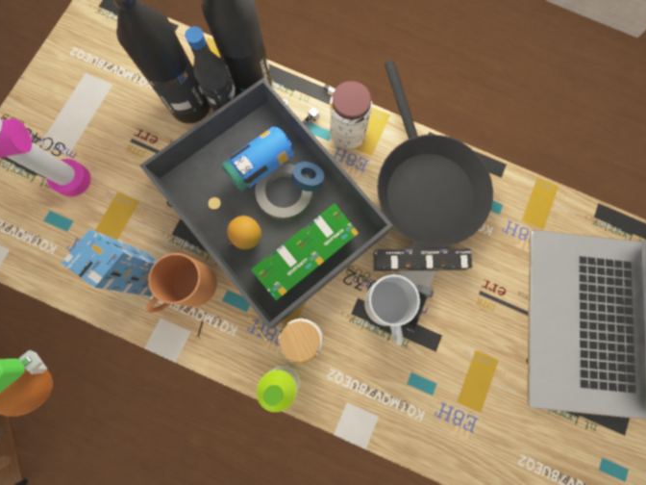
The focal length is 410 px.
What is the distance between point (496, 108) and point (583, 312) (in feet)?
4.21

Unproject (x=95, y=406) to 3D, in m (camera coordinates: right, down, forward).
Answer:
(-0.847, 0.612, 1.602)

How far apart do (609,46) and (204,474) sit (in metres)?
2.54

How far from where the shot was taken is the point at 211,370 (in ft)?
2.67

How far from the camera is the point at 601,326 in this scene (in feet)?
2.65

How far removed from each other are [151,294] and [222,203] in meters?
0.23

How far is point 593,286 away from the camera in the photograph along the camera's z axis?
2.698 ft

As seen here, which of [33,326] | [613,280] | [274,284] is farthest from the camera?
[33,326]

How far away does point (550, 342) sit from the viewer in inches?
31.61

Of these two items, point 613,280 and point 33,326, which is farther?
point 33,326

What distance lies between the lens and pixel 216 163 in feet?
2.93

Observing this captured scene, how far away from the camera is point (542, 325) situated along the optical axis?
809mm

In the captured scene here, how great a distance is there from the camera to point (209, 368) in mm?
814

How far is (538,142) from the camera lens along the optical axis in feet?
5.88

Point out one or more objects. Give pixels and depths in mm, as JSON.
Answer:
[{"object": "bolt", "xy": [423, 298], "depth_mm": 812}, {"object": "box", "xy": [111, 264], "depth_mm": 649}, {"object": "pan", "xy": [433, 183], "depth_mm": 878}]

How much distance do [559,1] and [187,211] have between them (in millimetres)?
2042

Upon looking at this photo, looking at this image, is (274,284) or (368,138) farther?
(368,138)

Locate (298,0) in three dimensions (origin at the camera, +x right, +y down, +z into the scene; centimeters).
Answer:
(-11.3, -112.5, 194.0)
